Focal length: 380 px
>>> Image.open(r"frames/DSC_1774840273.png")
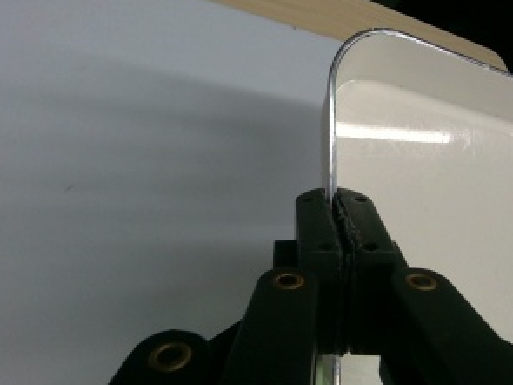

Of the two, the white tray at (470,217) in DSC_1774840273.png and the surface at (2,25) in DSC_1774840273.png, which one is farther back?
the surface at (2,25) in DSC_1774840273.png
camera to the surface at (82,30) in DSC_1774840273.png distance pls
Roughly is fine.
around 22 centimetres
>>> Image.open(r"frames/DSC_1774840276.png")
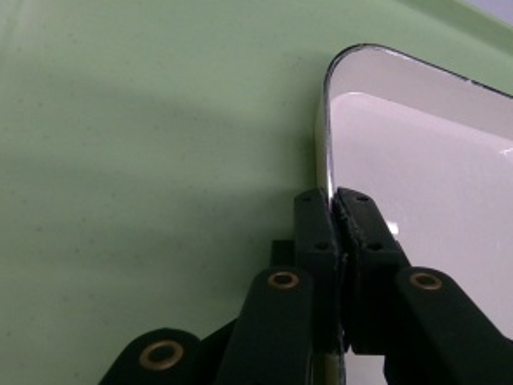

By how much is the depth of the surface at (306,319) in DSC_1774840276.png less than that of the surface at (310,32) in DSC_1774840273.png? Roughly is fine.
25 centimetres
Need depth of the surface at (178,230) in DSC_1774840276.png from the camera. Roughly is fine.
around 11 centimetres
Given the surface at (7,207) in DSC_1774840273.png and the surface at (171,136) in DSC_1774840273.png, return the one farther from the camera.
the surface at (171,136) in DSC_1774840273.png
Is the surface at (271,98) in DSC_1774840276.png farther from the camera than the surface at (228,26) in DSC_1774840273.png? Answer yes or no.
no
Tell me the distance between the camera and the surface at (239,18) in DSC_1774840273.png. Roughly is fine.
around 28 centimetres
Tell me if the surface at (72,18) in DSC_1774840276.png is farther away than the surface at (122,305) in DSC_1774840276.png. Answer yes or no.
yes
